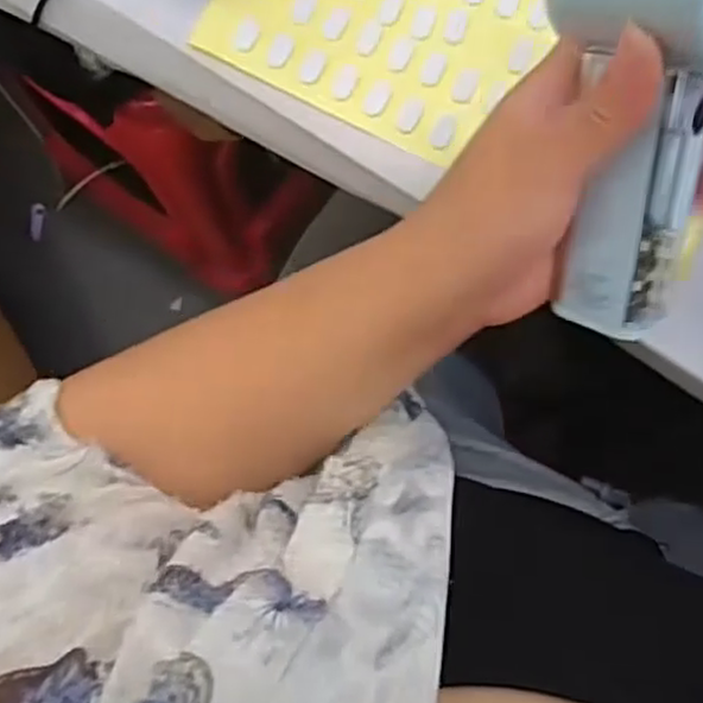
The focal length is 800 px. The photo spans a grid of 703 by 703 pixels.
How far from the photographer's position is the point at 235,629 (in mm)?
212

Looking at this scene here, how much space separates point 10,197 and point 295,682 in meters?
1.09

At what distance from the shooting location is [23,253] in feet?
3.85

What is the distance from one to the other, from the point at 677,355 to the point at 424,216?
0.625 feet

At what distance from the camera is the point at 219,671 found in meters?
0.20

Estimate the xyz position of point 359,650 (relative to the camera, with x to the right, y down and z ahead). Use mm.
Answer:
(3, 84, 231)

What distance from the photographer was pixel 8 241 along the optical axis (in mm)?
1169

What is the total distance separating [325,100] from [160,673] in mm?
274

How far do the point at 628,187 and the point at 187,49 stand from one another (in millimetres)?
224

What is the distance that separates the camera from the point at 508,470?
0.48 m

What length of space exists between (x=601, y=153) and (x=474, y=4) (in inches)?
6.74

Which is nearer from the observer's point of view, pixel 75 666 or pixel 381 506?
pixel 75 666

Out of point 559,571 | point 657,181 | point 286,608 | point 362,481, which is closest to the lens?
point 286,608

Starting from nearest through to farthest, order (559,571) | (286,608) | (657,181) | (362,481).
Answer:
(286,608) < (657,181) < (362,481) < (559,571)

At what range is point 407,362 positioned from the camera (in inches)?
12.50

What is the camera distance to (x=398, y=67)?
1.253 ft

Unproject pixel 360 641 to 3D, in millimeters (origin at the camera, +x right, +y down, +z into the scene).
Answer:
(3, 83, 234)

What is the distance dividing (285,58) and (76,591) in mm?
261

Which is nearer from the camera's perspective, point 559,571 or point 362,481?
point 362,481

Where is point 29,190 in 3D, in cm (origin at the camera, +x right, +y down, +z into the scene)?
(-45.6, -23.0, 115.0)

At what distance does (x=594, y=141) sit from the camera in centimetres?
24.7

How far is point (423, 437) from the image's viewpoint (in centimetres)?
34.2

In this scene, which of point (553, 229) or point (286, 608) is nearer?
point (286, 608)
